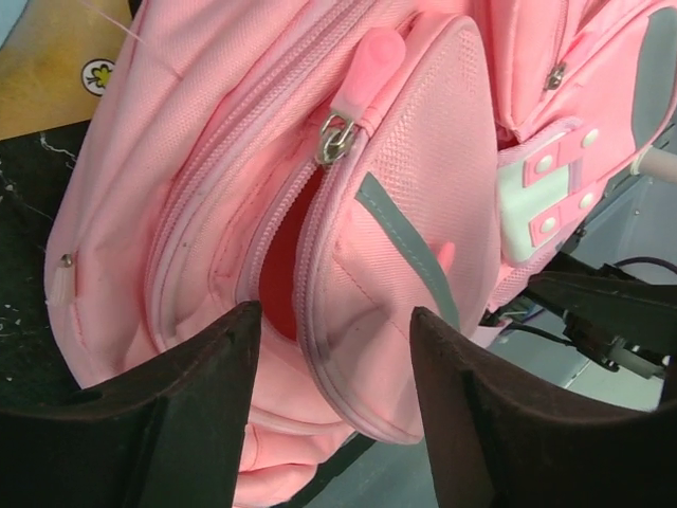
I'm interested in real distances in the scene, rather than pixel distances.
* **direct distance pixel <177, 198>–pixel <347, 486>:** 43.2 centimetres
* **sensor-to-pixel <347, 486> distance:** 47.3 centimetres
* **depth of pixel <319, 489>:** 43.5 centimetres
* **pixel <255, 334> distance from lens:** 13.9 centimetres
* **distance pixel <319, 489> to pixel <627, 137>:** 39.9 centimetres
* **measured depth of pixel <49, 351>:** 20.4 centimetres
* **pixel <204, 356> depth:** 9.6 centimetres
